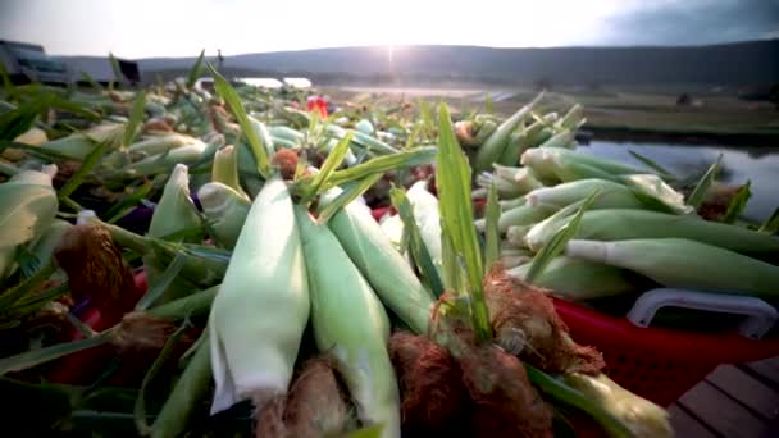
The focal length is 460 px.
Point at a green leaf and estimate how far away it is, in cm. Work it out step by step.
Location: (459, 217)
Edges: (441, 104), (484, 340)
Size in the image = sqrt((484 - 441)**2 + (340 - 104)**2) = 240 px
Real size ~ 21.4 cm
Depth = focal length * real size / size in the image = 460 * 21.4 / 240 = 41.0 cm
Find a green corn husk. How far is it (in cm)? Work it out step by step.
Location: (262, 305)
Edges: (241, 400), (279, 179)
Size in the image = sqrt((279 - 241)**2 + (400 - 179)**2) = 224 px
Real size ~ 19.5 cm
Depth = focal length * real size / size in the image = 460 * 19.5 / 224 = 40.0 cm
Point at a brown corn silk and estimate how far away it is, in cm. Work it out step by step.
Location: (534, 327)
Edges: (484, 282), (593, 374)
Size in the image = sqrt((593 - 484)**2 + (374 - 282)**2) = 143 px
Real size ~ 12.5 cm
Depth = focal length * real size / size in the image = 460 * 12.5 / 143 = 40.2 cm
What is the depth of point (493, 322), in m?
0.405
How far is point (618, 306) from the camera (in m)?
0.591
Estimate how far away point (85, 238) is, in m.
0.421
